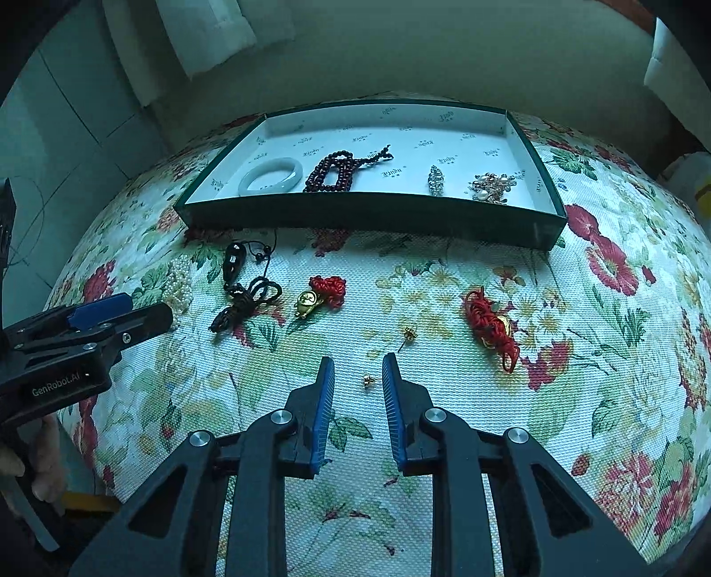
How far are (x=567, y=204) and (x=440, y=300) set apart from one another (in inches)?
6.87

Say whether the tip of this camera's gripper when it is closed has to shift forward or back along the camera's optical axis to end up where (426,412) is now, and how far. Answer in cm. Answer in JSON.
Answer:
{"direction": "back", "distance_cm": 5.3}

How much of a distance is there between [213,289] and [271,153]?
7.97 inches

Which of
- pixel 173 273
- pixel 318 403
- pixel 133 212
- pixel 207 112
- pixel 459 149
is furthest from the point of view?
pixel 207 112

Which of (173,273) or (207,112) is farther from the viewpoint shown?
(207,112)

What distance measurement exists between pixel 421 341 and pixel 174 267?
0.198m

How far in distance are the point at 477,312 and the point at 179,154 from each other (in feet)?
2.044

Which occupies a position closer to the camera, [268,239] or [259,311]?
[259,311]

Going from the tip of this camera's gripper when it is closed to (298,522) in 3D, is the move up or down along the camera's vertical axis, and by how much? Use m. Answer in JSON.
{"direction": "down", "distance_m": 0.077}

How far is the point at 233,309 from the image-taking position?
164mm

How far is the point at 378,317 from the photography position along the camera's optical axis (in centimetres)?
15.8

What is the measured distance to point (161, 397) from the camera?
0.145m

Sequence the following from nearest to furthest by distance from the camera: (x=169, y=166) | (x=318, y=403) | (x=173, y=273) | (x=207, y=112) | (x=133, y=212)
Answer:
1. (x=318, y=403)
2. (x=173, y=273)
3. (x=133, y=212)
4. (x=169, y=166)
5. (x=207, y=112)

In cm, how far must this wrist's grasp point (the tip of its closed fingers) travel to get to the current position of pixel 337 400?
2.2

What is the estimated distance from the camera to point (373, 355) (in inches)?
5.72

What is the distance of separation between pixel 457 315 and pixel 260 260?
0.145 metres

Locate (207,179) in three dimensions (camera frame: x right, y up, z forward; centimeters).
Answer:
(-16.5, 12.9, 24.6)

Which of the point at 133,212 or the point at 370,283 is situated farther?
the point at 133,212

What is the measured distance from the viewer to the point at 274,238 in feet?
0.680

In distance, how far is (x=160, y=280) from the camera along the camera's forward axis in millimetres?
207

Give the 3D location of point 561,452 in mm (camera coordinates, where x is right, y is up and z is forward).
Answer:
(108, -83, 97)

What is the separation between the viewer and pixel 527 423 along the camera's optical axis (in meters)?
0.111

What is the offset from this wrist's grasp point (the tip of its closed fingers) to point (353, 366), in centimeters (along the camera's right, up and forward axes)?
(-0.4, -0.1, 1.5)

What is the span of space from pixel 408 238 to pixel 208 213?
0.172 m

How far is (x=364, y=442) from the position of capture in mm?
121

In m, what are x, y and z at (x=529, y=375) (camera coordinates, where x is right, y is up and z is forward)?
(0.094, -0.043, 0.124)

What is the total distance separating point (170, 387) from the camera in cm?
14.9
